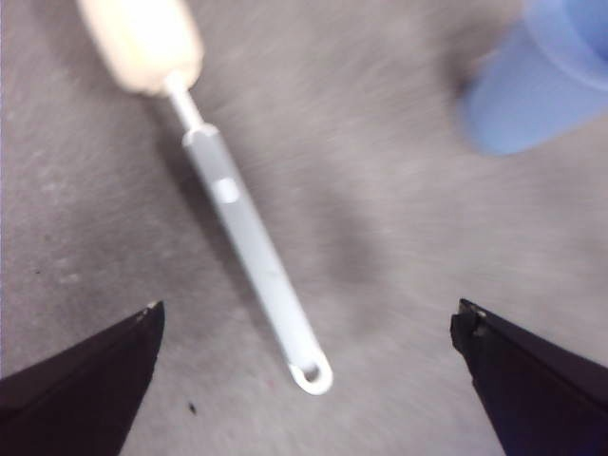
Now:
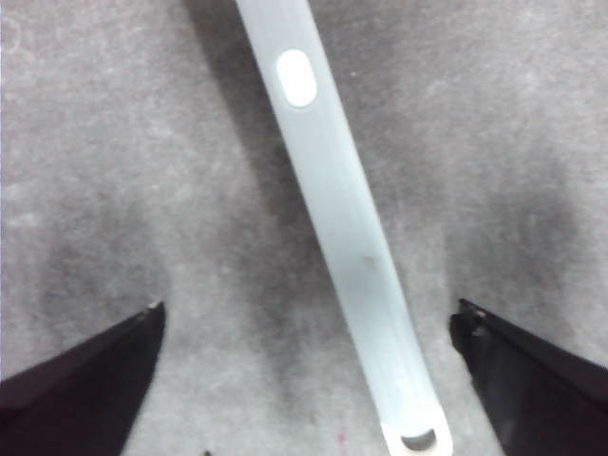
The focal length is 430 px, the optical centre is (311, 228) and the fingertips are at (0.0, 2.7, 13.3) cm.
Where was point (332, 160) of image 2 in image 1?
[249, 227]
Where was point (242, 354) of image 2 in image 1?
[208, 342]
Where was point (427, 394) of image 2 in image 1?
[311, 339]
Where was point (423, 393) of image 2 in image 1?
[309, 339]
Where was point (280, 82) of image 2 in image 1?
[220, 193]
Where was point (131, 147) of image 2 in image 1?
[136, 232]
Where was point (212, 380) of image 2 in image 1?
[192, 360]
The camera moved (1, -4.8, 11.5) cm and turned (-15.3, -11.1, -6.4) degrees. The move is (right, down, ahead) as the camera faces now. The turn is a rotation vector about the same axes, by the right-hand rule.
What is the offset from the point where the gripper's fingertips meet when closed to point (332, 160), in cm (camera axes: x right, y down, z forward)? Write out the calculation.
In image 1: (249, 227)
Lens distortion: small
Corrected for the turn = (249, 227) rotated by (15.3, 11.1, 6.4) degrees = (339, 107)
Shift in y = 107 - 160 = -53 px
Pixels from centre = 107 - 228 = -121 px
Depth = (focal length × move down - pixels from centre × move ahead) / shift = (430 × (-4.8) - (-121) × 11.5) / (-53) = (-2064 - (-1391.5)) / (-53) = -672.5 / (-53) = 12.7 cm
Right of the camera = (x - centre x) × depth / focal length = (332 - 311) × 12.7 / 430 = 0.6 cm
Down from the camera = (y - centre y) × depth / focal length = (160 - 228) × 12.7 / 430 = -2.0 cm
Offset = (right, down, depth) - fingertips = (0.6, -2.0, 12.7) - (0.0, 2.7, 13.3) = (0.6, -4.7, -0.6) cm
Would closing now pinch that exact spot? no
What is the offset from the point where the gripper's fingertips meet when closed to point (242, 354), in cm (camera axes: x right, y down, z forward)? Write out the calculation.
In image 1: (208, 342)
Lens distortion: small
Corrected for the turn = (208, 342) rotated by (15.3, 11.1, 6.4) degrees = (290, 216)
Shift in y = 216 - 354 = -138 px
Pixels from centre = 216 - 228 = -12 px
Depth = (focal length × move down - pixels from centre × move ahead) / shift = (430 × (-4.8) - (-12) × 11.5) / (-138) = (-2064 - (-138)) / (-138) = -1926 / (-138) = 14.0 cm
Right of the camera = (x - centre x) × depth / focal length = (242 - 311) × 14.0 / 430 = -2.2 cm
Down from the camera = (y - centre y) × depth / focal length = (354 - 228) × 14.0 / 430 = 4.1 cm
Offset = (right, down, depth) - fingertips = (-2.2, 4.1, 14.0) - (0.0, 2.7, 13.3) = (-2.2, 1.4, 0.7) cm
Would closing now pinch that exact spot? maybe
